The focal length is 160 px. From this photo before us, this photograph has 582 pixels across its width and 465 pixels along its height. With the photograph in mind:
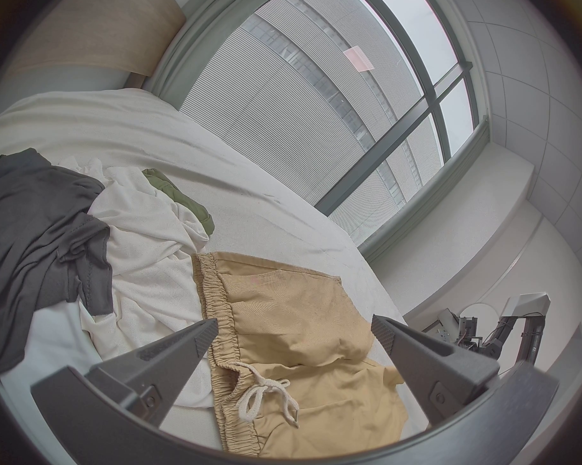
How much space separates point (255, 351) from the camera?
0.162 meters

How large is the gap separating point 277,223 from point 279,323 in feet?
1.174

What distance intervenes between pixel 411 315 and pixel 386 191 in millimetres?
1495

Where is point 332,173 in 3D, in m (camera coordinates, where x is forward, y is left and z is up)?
(1.350, -0.358, 0.505)

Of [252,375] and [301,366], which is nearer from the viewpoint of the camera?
[252,375]

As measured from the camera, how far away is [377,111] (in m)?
1.075

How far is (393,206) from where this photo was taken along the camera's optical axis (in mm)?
1599

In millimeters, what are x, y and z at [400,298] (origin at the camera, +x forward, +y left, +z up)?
(1585, -1258, -752)

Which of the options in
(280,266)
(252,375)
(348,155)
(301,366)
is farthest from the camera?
(348,155)

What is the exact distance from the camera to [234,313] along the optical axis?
0.169m

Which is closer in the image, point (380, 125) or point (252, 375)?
point (252, 375)

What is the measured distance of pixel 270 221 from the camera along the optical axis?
0.498m

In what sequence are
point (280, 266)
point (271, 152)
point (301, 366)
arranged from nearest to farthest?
point (301, 366) < point (280, 266) < point (271, 152)

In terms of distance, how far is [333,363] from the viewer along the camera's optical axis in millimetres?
239

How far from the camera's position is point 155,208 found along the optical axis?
16.0 cm

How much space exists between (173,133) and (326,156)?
1084 mm

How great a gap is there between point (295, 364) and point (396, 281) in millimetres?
1987

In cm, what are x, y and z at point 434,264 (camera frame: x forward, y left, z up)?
(145.0, -159.6, -34.1)

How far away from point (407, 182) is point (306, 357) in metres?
1.868

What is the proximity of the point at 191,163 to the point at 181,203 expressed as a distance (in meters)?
0.242

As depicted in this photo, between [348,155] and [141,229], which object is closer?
[141,229]

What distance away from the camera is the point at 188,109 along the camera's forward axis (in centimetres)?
75.8

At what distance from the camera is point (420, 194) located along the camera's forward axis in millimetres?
1483
